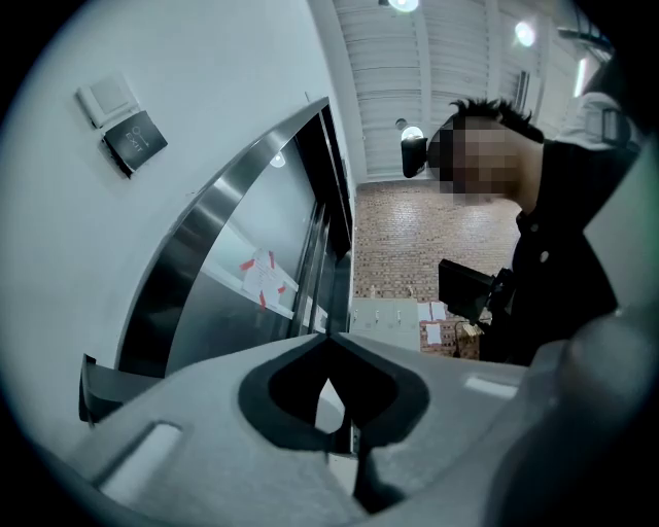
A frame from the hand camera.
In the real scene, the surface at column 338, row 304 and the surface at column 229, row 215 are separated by 195.2 centimetres, point to point.
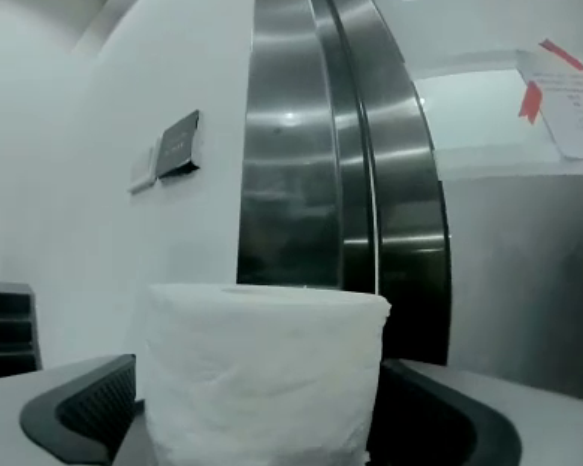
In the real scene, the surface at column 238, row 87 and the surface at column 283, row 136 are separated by 18.1 centimetres, point to point.
